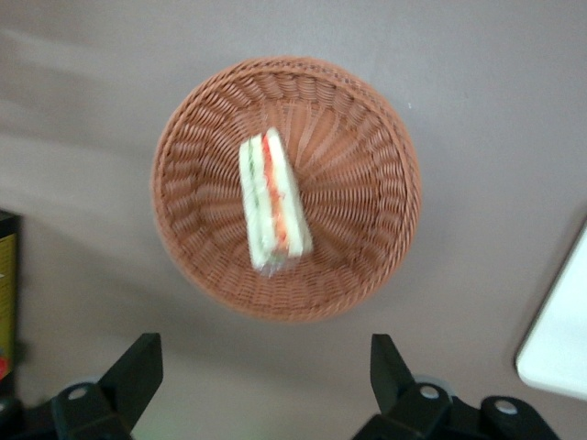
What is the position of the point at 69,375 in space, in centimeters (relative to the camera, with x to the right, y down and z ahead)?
(-34.7, 23.1, 54.1)

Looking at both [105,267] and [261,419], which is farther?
[261,419]

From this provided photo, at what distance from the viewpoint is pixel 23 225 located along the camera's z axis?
0.472 meters

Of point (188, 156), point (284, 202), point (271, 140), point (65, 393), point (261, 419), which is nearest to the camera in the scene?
point (65, 393)

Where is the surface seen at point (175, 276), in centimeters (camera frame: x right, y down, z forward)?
(-16.2, 7.0, 47.9)

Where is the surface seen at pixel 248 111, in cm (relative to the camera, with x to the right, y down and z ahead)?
(-5.4, -12.7, 39.8)

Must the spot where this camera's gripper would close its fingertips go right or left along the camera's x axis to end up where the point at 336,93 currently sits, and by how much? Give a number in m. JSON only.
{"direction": "right", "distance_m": 0.054}

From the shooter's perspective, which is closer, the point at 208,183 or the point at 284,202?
the point at 284,202

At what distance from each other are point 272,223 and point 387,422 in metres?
0.264

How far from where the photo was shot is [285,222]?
0.342 meters

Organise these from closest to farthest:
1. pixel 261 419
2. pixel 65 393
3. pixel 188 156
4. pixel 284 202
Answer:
pixel 65 393, pixel 284 202, pixel 188 156, pixel 261 419

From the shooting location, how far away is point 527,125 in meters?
0.395

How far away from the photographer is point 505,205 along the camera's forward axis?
0.422 metres

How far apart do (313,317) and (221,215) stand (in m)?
0.166

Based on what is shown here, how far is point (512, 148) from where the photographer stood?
403 mm

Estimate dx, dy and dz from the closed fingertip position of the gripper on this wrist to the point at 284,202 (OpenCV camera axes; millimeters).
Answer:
(1, -75, 186)

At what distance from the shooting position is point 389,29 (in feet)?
1.234

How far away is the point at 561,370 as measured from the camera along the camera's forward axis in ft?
1.568

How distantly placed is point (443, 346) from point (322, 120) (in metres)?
0.341

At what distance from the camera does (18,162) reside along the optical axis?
447mm

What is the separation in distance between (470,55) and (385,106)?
12.1 cm

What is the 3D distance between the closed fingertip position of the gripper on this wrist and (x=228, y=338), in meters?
0.366

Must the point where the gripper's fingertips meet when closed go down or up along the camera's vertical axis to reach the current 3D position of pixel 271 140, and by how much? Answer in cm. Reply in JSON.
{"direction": "up", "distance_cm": 14.2}

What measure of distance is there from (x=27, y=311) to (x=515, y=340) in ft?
2.240

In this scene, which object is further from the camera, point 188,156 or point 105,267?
point 105,267

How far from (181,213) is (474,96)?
358 mm

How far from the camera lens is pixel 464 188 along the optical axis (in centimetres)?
42.0
